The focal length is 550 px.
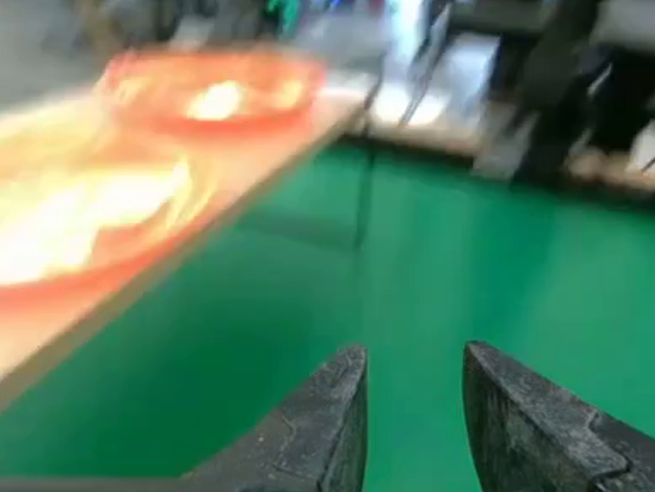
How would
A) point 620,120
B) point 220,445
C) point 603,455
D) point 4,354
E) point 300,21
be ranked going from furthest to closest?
1. point 300,21
2. point 620,120
3. point 220,445
4. point 4,354
5. point 603,455

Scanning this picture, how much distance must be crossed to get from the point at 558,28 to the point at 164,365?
1.721 feet

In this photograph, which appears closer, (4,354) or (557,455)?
(557,455)

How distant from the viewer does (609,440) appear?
6.1 centimetres

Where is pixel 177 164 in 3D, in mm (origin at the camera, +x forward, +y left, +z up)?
(318, 83, 45)

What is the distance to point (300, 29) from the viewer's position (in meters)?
4.59

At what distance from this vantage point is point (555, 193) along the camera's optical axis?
2.220 ft

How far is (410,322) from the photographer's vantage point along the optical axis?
17.71 inches

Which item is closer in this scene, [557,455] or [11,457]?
[557,455]

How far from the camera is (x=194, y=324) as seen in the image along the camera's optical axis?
440 mm

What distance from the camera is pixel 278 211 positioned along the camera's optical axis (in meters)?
0.60

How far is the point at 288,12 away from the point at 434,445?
15.365 ft

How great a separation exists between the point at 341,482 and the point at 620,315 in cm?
47.6

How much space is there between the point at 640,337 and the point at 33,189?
45.2cm

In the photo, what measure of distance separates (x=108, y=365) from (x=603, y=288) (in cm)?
43.1

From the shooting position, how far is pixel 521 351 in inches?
16.68

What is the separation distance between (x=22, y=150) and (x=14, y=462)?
0.590 feet

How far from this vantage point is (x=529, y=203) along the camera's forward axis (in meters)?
0.66

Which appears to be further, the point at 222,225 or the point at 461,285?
the point at 461,285

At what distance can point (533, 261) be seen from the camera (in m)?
0.54

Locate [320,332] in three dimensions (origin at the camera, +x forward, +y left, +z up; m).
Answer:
(0.436, 0.004, -0.069)

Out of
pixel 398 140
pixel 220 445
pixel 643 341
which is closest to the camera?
pixel 220 445

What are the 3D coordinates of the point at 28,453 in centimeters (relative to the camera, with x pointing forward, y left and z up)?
(33.3, 17.7, -12.4)
